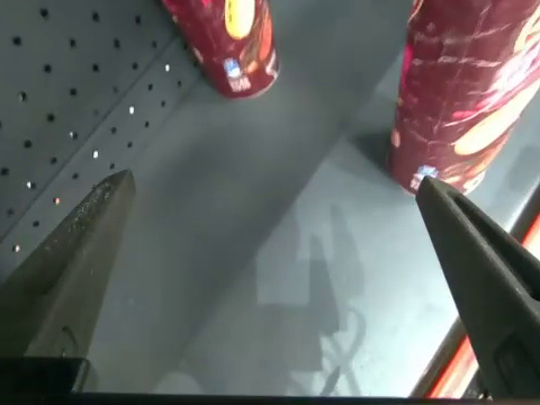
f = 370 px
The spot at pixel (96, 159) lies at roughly 11.9 inches from the camera.
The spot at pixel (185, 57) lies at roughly 12.9 inches from the camera.
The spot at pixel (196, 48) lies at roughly 11.2 inches from the camera.
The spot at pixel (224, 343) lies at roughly 10.3 inches from the camera.
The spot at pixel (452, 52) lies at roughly 5.6 inches from the camera.
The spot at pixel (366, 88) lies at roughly 12.6 inches from the camera.
